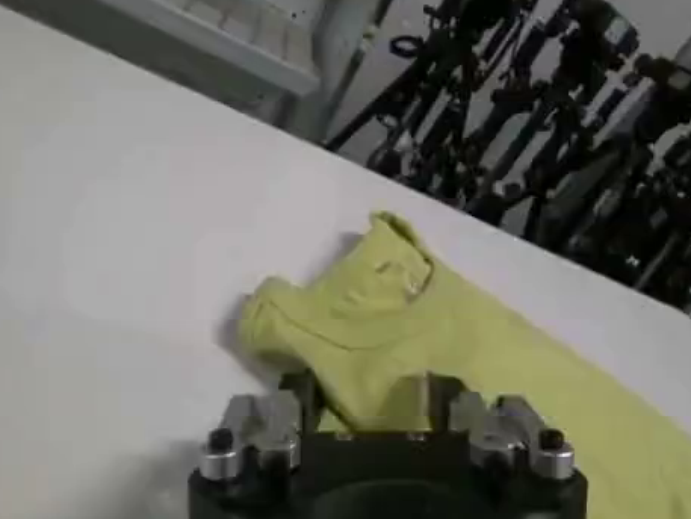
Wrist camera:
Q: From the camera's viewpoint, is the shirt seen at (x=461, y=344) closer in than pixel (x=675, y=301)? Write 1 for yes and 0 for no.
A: 1
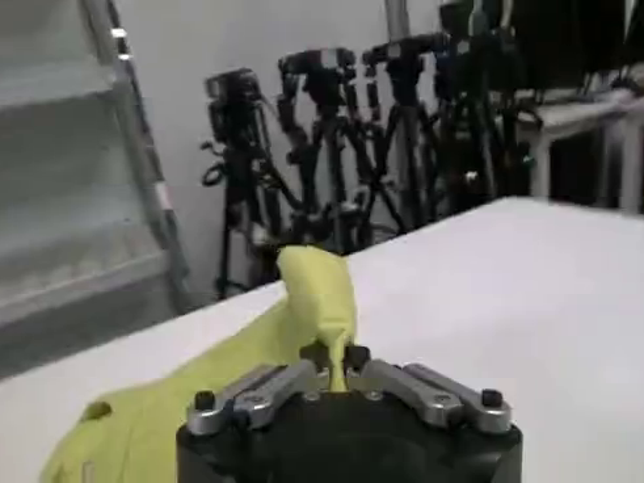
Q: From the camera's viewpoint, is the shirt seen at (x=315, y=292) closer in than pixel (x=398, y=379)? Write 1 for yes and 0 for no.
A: 0
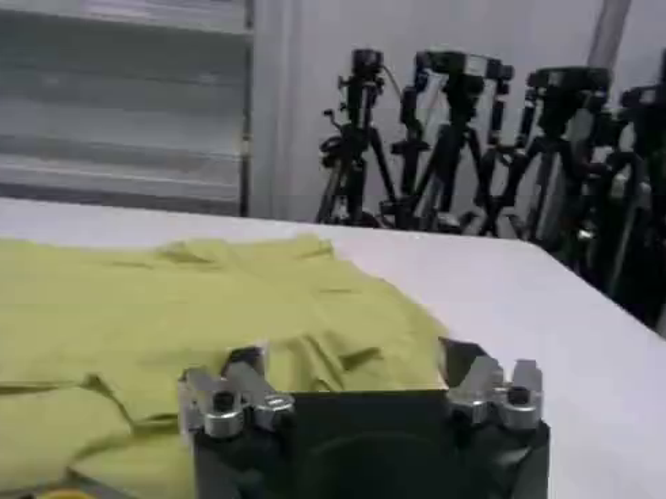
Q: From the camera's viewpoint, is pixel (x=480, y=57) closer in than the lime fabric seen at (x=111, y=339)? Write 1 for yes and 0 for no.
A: 0
